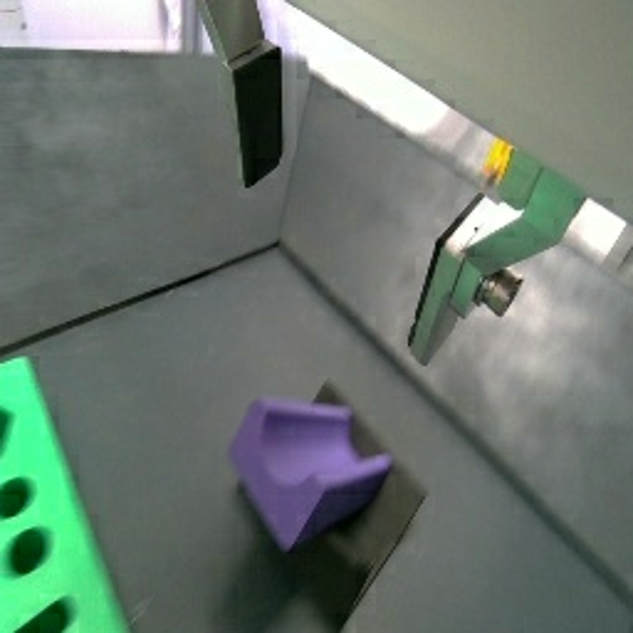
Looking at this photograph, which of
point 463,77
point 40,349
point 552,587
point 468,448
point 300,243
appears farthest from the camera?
point 300,243

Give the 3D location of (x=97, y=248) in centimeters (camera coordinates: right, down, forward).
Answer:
(-22.5, -5.7, 41.0)

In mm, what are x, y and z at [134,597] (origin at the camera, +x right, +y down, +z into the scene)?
(-121, 144, 265)

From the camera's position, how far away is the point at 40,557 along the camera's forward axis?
24.5 cm

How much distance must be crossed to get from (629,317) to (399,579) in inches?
12.48

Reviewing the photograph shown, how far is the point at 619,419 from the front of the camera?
0.382 meters

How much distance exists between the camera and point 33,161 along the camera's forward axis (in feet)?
1.233

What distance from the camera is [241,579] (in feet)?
0.946

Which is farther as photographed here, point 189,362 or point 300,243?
point 300,243

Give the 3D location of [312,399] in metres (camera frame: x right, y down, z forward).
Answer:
(0.004, 0.064, 0.413)

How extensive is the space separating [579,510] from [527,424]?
0.074 meters

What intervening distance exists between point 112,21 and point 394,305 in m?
0.818

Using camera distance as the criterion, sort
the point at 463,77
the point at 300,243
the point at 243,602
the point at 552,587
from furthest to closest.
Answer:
the point at 300,243 > the point at 552,587 > the point at 243,602 > the point at 463,77

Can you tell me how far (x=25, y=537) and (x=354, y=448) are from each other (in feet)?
0.811

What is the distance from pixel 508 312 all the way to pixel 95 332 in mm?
451

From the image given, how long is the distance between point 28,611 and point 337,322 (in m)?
0.367

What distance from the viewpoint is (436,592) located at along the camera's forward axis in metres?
0.316

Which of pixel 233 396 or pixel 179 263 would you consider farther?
pixel 179 263

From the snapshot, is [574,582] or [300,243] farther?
[300,243]

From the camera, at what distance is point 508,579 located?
337mm

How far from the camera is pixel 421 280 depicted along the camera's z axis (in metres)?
0.481

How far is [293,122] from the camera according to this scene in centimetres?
58.9

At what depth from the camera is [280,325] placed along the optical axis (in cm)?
47.3
